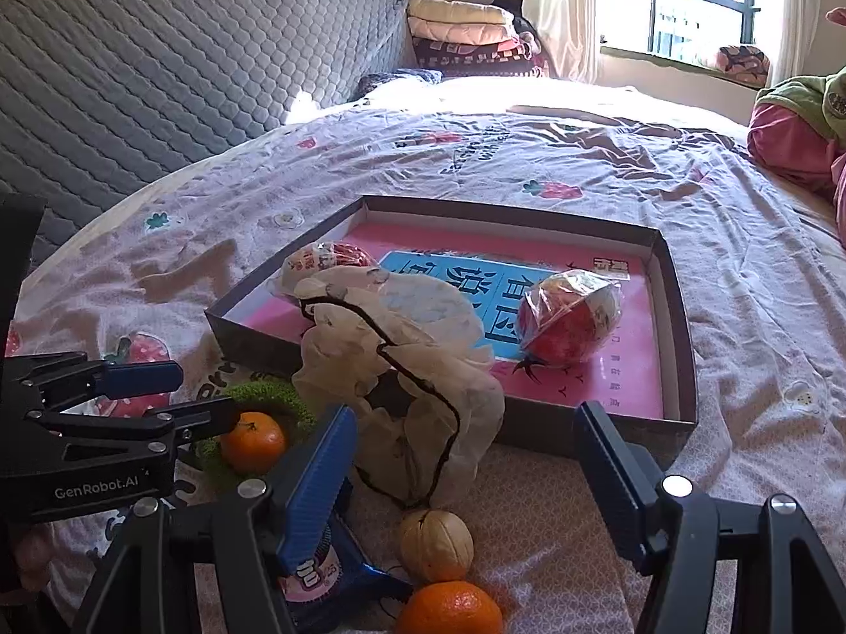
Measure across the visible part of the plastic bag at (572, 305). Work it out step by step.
Actual size ≈ 5.7 cm
Edges: (549, 364), (586, 271)
Size in the image = √((586 - 549)² + (364 - 271)²) = 100 px
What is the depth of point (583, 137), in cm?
65.2
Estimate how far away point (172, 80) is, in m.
0.558
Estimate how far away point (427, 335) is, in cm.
14.7
